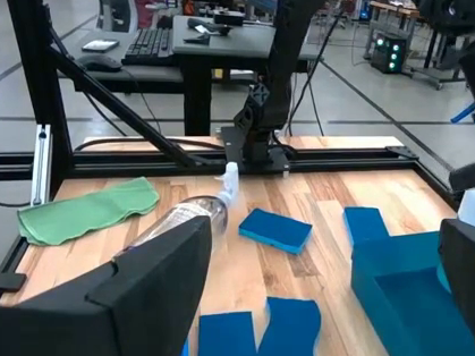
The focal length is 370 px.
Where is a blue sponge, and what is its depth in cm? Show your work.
Pixel: (268, 228)
Edges: (244, 220), (306, 240)
Size in the image = sqrt((306 - 244)**2 + (240 - 220)**2) = 65 px
Actual size ~ 11.0 cm
Depth = focal length * actual size / size in the image = 370 * 11.0 / 65 = 62.6 cm
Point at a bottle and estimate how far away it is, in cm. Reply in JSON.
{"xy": [208, 205], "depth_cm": 54.0}
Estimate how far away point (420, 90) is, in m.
4.765
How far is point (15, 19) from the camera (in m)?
0.544
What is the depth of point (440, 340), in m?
0.458
